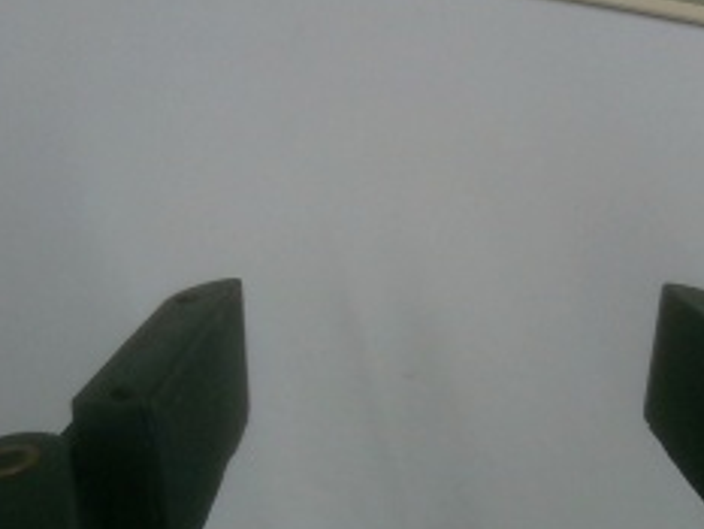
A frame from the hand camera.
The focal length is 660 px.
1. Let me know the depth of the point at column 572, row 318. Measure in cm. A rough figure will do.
20
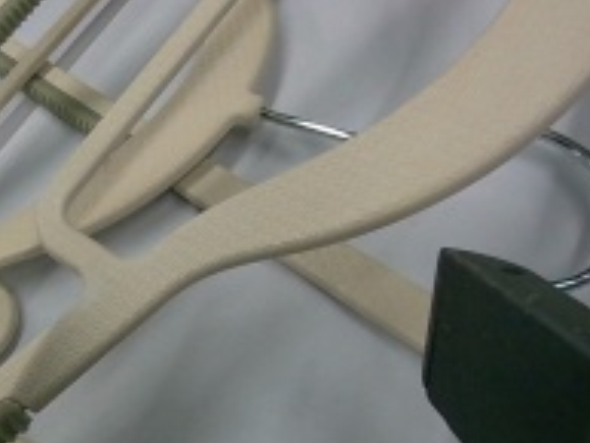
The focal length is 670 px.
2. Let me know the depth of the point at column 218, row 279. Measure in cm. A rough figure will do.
15
